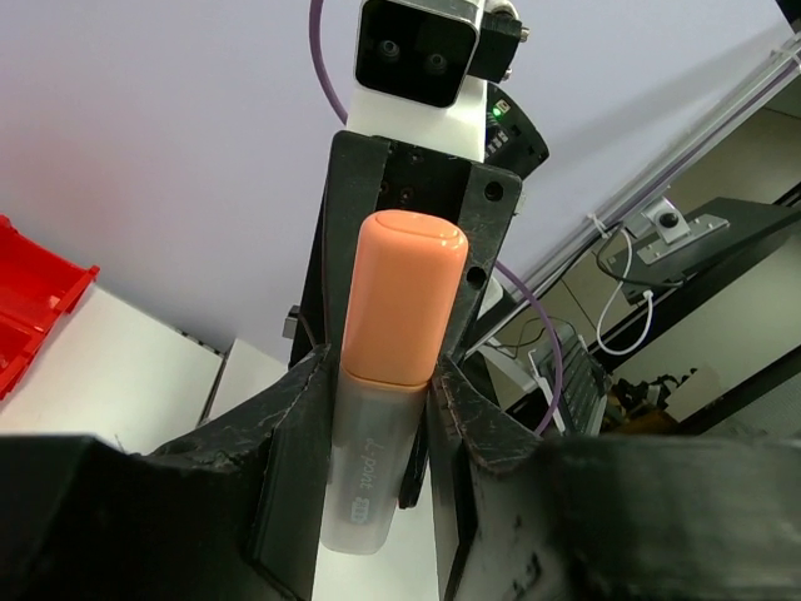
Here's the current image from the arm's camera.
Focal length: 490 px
side shift to align with the orange marker cap at pixel (409, 253)	right by 8mm
